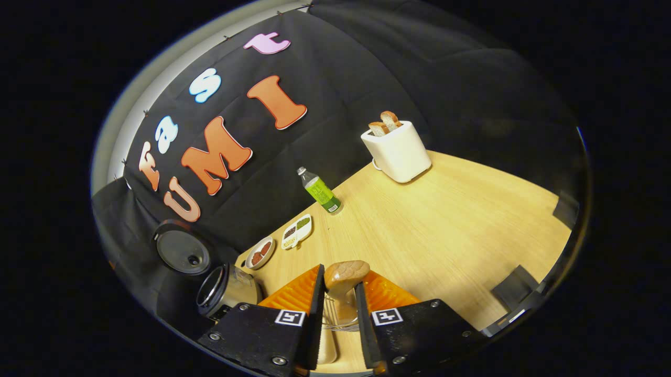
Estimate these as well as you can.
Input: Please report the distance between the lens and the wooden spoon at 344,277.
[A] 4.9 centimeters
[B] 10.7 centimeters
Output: B
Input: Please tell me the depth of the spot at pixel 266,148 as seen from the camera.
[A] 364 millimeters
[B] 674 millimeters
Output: B
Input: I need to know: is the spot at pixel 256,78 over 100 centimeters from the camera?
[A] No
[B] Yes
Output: A
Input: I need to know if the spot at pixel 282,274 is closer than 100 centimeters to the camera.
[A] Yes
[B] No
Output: A
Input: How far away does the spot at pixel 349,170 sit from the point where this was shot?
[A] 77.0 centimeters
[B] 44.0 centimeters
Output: A
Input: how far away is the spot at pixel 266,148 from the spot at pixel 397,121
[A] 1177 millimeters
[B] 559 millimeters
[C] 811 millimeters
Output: B
